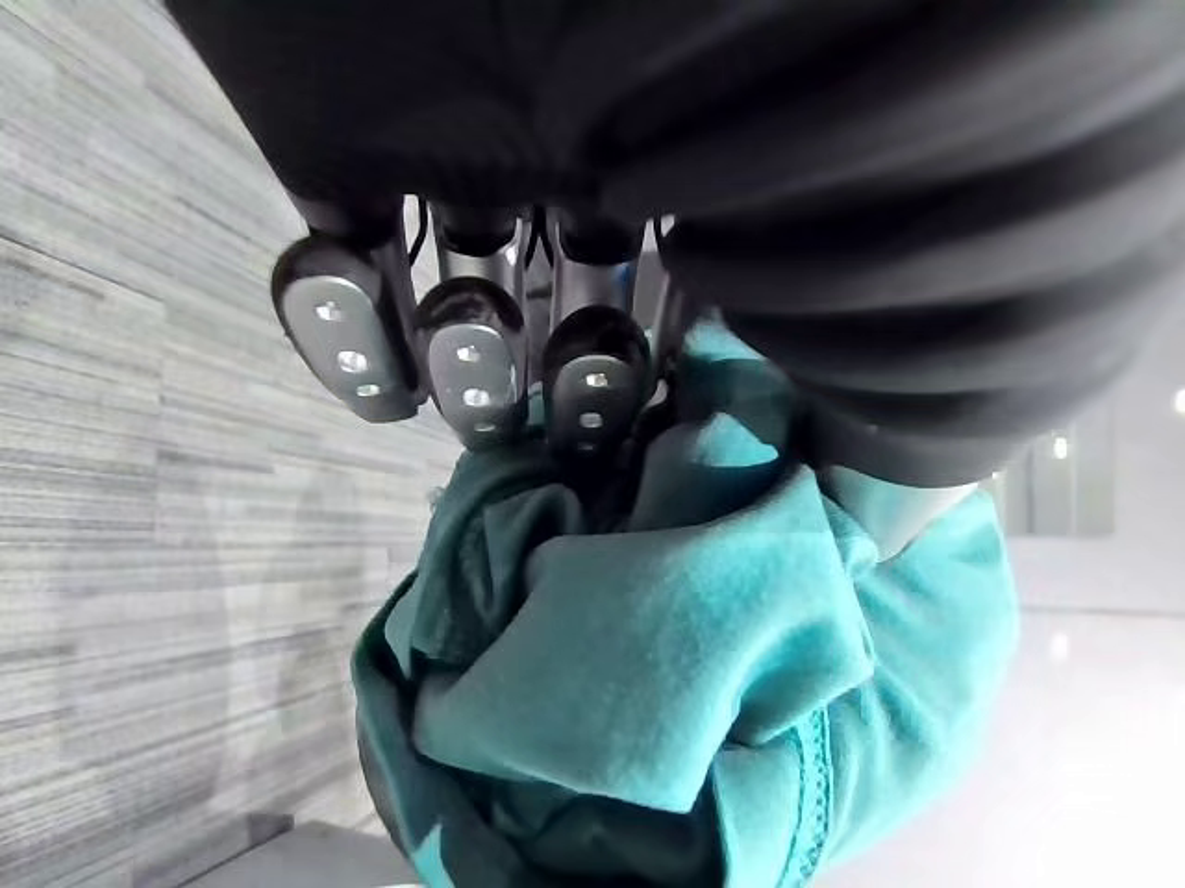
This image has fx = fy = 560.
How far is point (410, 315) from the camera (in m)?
0.113
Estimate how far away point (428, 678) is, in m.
0.128
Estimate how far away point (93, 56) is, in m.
0.621
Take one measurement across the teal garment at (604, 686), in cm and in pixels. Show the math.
Actual size ≈ 12.5 cm
Edge pixels: (379, 811), (871, 538)
Size in the image = √((871 − 379)² + (811 − 538)²) = 563 px
